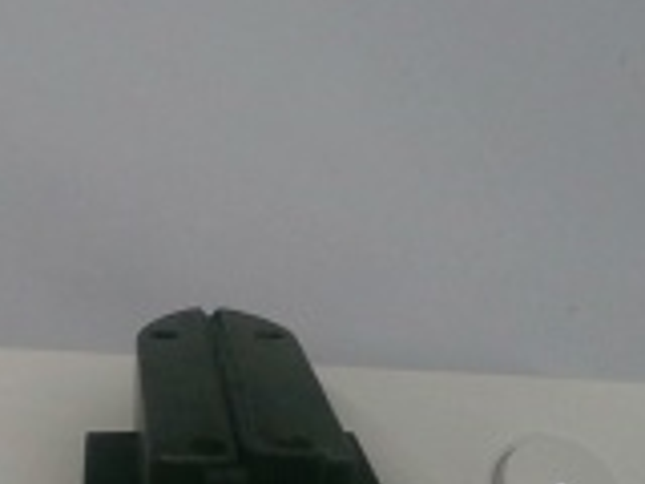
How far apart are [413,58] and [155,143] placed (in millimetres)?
60

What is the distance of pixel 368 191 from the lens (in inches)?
6.95

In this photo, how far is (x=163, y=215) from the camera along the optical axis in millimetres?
163

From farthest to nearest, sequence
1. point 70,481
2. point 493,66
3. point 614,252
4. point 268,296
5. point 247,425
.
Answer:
point 493,66
point 614,252
point 268,296
point 70,481
point 247,425

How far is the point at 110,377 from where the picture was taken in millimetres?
111

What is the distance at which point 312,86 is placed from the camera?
18.9 centimetres

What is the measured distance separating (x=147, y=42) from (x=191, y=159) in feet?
0.108

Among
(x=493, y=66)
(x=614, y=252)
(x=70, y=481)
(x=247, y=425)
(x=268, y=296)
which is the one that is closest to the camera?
(x=247, y=425)

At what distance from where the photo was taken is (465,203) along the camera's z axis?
7.06 inches

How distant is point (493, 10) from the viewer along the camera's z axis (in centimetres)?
21.4

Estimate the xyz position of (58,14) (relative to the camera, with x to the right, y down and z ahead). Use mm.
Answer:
(-57, -50, 187)

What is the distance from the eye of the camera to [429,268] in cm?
16.9

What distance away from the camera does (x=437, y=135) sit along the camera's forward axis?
189mm

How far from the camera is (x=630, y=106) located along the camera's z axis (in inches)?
8.01

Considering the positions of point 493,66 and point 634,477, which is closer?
point 634,477

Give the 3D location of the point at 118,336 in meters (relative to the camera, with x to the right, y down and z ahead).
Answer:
(-0.035, 0.016, 0.147)

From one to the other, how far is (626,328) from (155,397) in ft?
0.367

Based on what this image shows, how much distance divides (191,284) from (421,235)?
0.045 metres

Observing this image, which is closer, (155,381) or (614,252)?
(155,381)

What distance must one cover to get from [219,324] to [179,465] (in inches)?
1.08

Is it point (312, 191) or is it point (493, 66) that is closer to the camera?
point (312, 191)

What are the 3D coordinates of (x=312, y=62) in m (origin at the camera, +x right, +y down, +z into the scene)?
(-0.003, -0.037, 0.193)
